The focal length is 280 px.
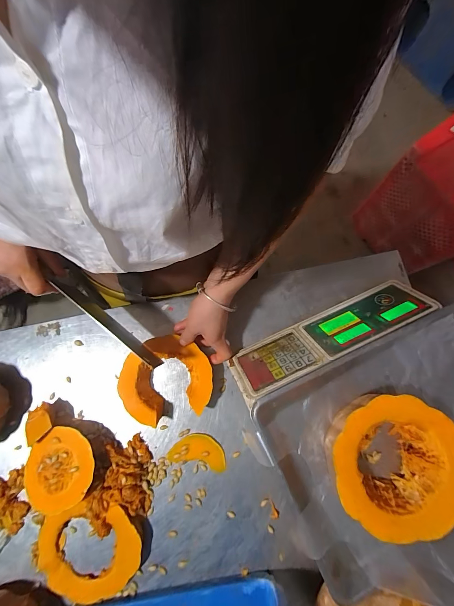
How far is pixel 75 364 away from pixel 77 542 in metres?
0.265

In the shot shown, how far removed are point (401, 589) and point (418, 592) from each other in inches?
0.67

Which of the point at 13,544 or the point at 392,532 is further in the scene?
the point at 13,544

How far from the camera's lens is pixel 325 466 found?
0.353 m

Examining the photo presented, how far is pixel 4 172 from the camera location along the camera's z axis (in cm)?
16.8

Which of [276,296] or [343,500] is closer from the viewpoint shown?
[343,500]

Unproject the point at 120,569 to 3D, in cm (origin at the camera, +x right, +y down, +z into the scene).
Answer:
(-15.4, 38.6, 39.9)

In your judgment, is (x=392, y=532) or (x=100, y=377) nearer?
(x=392, y=532)

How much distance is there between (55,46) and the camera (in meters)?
0.137

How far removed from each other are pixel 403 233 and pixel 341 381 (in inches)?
39.78

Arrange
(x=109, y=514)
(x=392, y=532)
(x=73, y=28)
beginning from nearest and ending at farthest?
(x=73, y=28) < (x=392, y=532) < (x=109, y=514)

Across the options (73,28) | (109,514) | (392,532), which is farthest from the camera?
(109,514)

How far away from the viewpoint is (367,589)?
0.316 m

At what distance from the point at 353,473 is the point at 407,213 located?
3.616 ft

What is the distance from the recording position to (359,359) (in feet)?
1.215

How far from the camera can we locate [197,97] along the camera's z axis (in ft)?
0.517

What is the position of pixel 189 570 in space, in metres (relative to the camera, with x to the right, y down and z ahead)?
(-0.056, 0.401, 0.414)

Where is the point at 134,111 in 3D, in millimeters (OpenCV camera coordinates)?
(-51, -105, 154)

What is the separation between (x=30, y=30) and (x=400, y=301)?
513mm

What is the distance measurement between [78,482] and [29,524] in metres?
0.129

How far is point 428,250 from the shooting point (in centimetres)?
103.9

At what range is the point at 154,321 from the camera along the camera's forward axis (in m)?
0.495

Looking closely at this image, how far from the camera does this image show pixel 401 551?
33.3 centimetres
